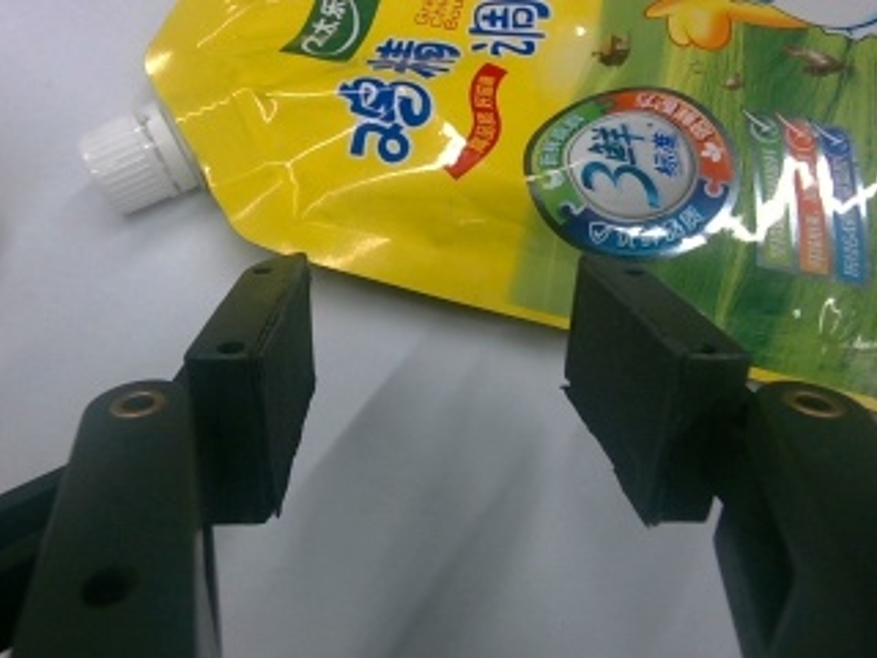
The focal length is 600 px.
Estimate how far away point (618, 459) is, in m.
0.087
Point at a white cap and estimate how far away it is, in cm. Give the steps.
Position in the image: (132, 152)
Endpoints: (96, 182), (179, 141)
Size in the image = √((179 − 96)² + (182 − 141)²) = 93 px
True size ≈ 2.0 cm
Distance from the camera = focal length × true size ÷ size in the image = 600 × 2.0 ÷ 93 = 12.9 cm
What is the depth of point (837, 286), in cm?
11.4
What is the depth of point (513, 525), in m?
0.109
